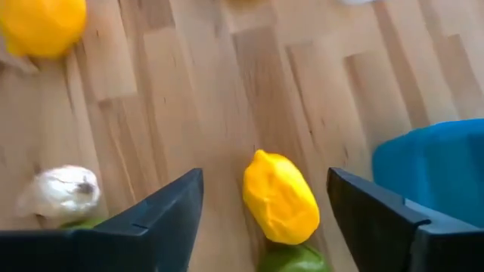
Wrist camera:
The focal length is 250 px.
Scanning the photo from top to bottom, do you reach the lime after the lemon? yes
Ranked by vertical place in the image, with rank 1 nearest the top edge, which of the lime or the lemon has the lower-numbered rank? the lemon
